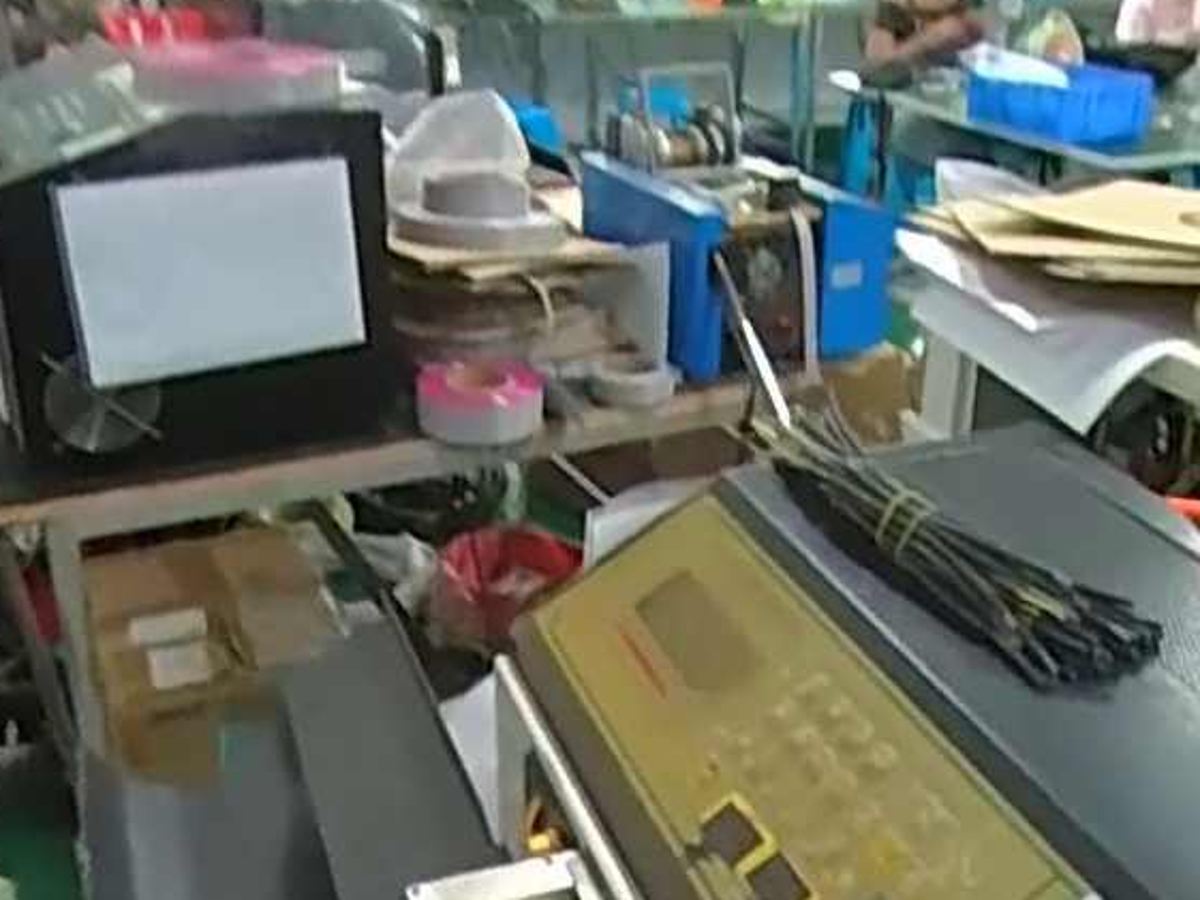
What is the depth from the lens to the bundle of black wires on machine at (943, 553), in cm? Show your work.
Opposite edges: (748, 419), (1138, 672)
True span across the view ≈ 23.1 cm
Apparent span = √((1138 - 748)² + (672 - 419)²) = 465 px
Focal length ≈ 1470 px
Depth = focal length · true span / apparent span = 1470 · 23.1 / 465 = 73.0 cm
